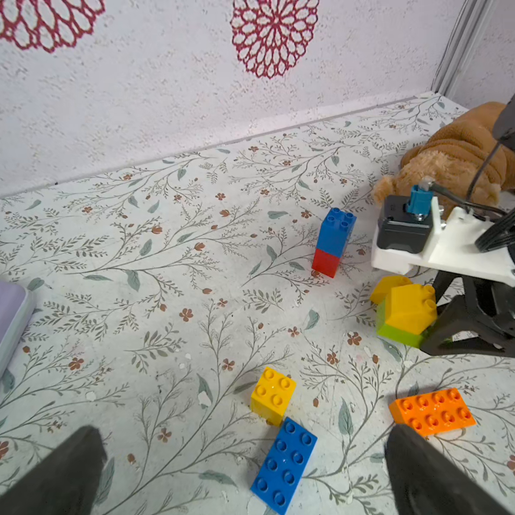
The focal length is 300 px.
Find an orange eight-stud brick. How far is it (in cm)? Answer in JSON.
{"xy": [431, 413], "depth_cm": 28.4}
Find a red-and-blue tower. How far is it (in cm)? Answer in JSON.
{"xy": [332, 245], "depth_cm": 35.9}
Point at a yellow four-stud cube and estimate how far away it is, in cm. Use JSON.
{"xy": [273, 394], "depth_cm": 27.0}
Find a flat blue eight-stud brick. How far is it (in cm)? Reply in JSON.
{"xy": [285, 465], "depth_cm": 25.5}
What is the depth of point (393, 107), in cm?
67.3
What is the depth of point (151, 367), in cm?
32.5
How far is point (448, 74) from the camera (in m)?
0.727
